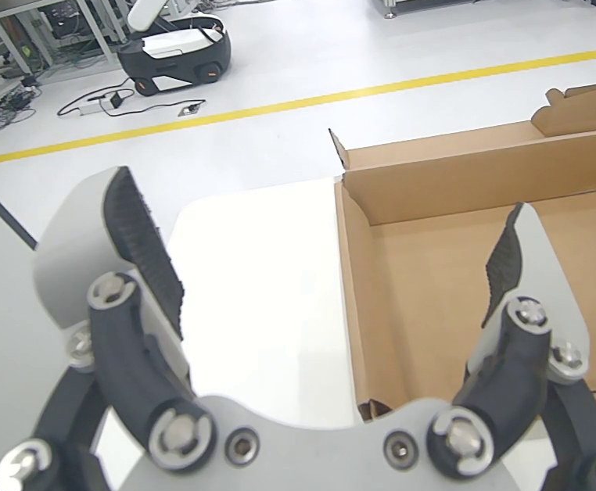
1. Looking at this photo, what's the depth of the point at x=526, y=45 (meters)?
~1.918 meters.
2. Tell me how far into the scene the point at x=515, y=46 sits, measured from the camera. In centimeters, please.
~193.5 centimeters.
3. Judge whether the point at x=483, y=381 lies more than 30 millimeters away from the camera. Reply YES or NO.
YES.
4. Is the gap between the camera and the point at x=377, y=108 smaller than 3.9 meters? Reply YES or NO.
YES.
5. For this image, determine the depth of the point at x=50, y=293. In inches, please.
~3.5 inches.
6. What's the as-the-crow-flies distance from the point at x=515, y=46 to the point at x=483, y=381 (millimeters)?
~2518 millimeters.
